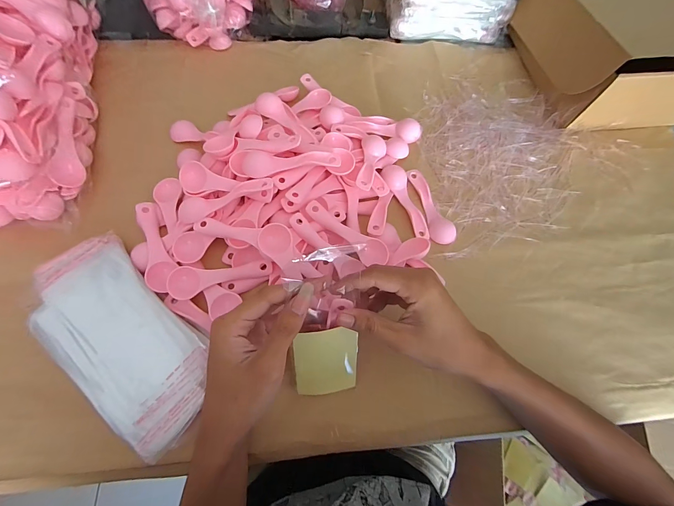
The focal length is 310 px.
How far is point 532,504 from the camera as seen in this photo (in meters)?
0.721

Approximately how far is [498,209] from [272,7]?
0.489 metres

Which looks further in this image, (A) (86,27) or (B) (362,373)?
(A) (86,27)

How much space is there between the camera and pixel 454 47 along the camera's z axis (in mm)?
546

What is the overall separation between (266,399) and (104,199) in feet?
1.135

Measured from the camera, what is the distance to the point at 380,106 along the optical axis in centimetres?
47.7

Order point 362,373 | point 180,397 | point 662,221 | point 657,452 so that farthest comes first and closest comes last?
point 657,452
point 662,221
point 362,373
point 180,397

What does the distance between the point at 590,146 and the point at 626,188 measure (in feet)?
0.261

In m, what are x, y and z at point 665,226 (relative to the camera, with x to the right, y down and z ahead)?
(0.448, -0.037, 0.421)

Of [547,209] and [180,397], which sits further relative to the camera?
[547,209]

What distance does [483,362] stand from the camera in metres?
0.255

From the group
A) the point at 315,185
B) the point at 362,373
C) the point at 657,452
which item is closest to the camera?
the point at 362,373

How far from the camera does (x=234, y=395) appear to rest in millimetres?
221

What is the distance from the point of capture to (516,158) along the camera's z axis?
1.447ft

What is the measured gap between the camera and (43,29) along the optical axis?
369 millimetres

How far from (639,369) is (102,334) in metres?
0.582

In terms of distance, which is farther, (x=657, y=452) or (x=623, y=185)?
(x=657, y=452)

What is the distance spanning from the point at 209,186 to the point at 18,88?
214 mm

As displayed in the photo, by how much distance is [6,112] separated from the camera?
0.313 meters

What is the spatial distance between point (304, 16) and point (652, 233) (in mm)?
623

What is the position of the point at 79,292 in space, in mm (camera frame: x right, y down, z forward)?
(-269, 41, 323)

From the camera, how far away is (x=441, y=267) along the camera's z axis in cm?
38.1

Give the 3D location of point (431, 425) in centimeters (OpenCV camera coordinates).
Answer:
(10.2, 18.7, 33.4)
